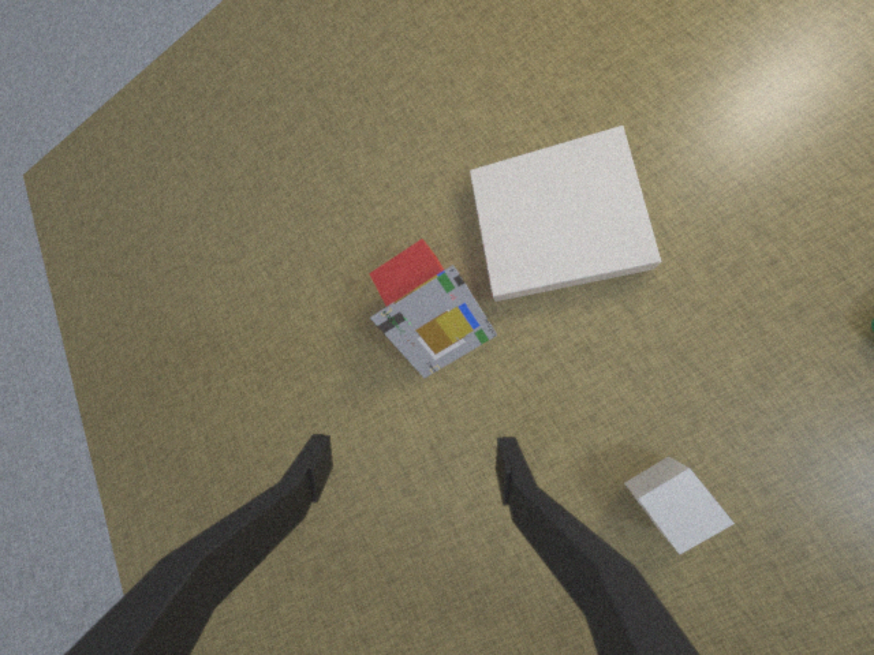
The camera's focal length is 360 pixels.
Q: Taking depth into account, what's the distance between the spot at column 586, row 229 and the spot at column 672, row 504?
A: 24 cm
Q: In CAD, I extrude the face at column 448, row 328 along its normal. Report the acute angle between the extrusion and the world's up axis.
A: 49°
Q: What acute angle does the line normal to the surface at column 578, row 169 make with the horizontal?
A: 90°
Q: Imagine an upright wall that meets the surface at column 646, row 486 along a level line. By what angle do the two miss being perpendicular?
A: 89°
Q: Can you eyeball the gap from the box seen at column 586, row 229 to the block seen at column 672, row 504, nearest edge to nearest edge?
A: 17 cm
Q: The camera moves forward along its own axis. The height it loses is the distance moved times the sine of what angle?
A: 73°
